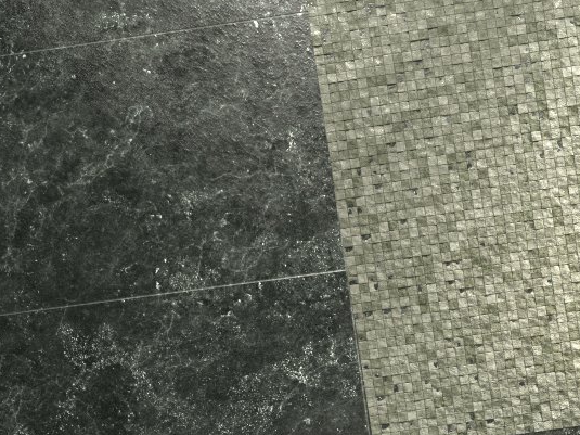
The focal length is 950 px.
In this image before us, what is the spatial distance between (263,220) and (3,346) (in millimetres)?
636

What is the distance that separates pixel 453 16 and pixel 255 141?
50 centimetres

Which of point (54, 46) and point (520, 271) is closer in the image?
point (520, 271)

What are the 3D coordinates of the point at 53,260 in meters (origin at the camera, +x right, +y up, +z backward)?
(-0.50, -0.10, -2.16)

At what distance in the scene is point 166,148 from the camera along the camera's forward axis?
210 cm

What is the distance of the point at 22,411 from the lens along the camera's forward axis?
2.17 meters

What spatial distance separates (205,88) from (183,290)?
1.42ft

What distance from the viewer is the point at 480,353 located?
197 cm

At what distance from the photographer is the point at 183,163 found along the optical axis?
210cm

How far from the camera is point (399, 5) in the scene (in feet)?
6.57

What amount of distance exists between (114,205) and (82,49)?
34 cm

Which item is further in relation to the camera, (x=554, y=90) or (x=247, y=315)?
(x=247, y=315)

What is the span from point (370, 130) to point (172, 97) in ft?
1.41

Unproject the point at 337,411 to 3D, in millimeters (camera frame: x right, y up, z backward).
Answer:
(102, -418, -2037)

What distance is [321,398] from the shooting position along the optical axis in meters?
2.04

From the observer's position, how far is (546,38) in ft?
6.37

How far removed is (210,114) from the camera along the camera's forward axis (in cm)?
209

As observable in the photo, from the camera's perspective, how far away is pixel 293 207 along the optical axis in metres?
2.05

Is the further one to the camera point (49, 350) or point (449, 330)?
point (49, 350)

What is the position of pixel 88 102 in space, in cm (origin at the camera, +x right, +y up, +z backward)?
(-42, 24, -214)

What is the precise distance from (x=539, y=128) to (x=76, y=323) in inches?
42.6
